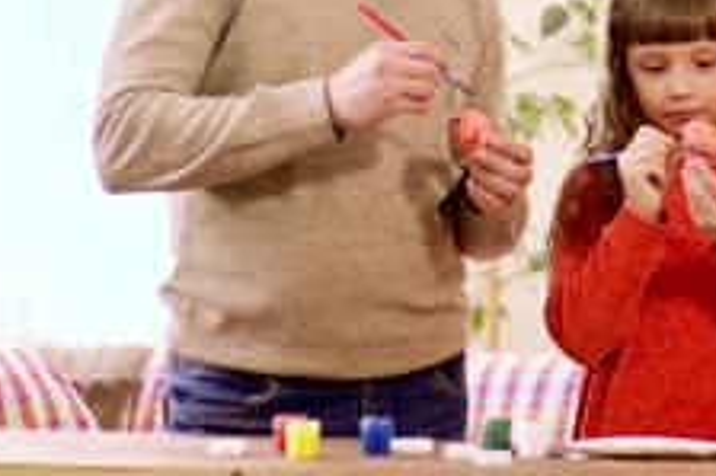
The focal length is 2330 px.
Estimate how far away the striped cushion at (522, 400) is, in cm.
459.8
